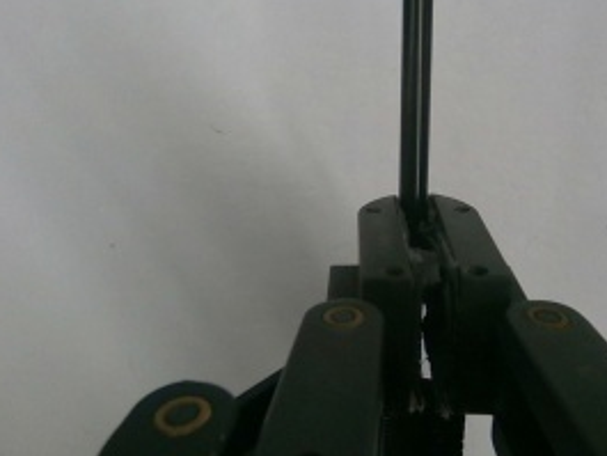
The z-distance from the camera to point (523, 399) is 0.067 m.
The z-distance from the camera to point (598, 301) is 0.167 m.
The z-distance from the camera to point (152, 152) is 0.190 m.
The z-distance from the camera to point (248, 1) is 0.181 m.
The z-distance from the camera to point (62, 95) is 0.195 m.
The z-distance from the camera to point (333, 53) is 0.177 m.
